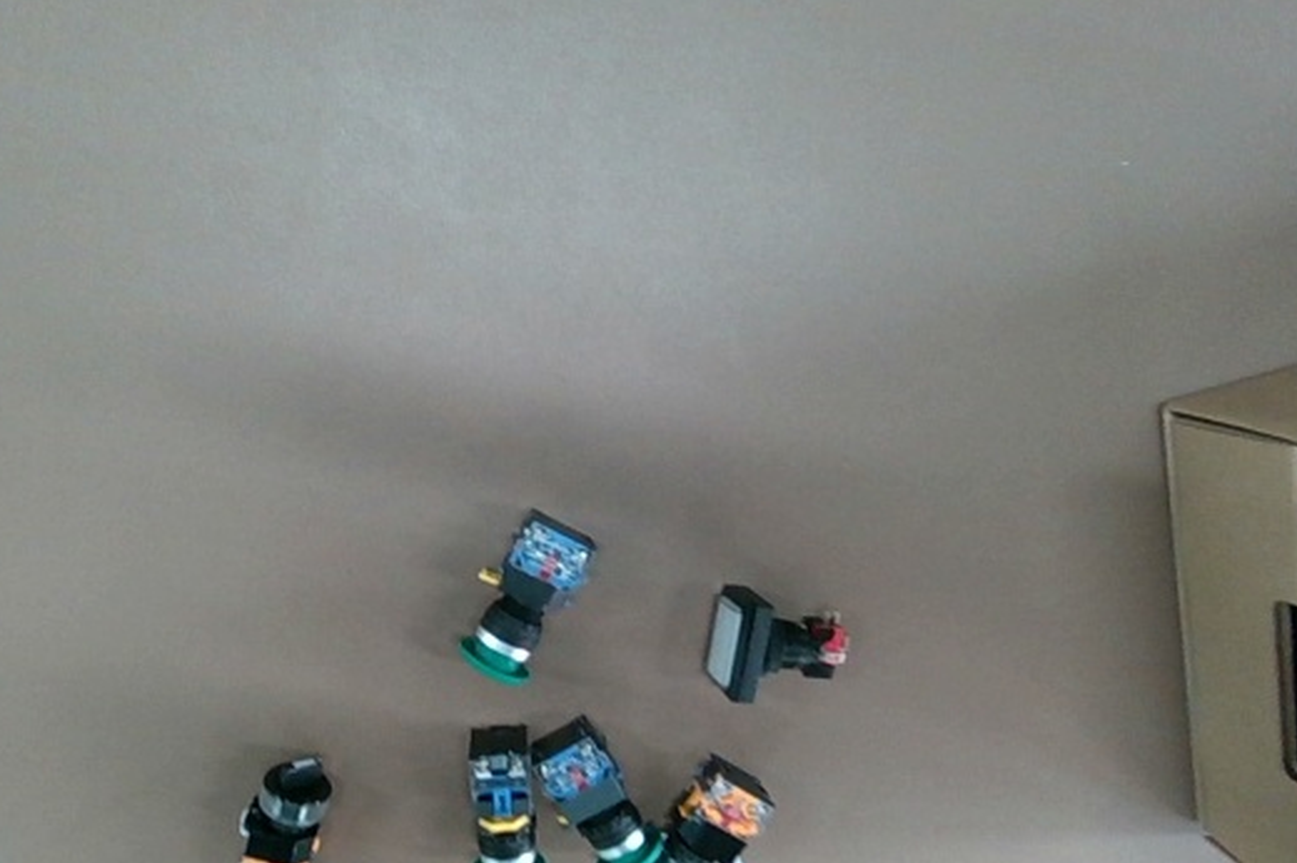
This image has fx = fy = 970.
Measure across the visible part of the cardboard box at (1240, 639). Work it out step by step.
True size ≈ 24.2 cm
Opposite edges: (1240, 382), (1240, 861)
Size in pixels = 861 - 382 = 479 px
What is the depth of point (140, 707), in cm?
48.8
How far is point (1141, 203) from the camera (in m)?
0.435
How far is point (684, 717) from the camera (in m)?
0.496
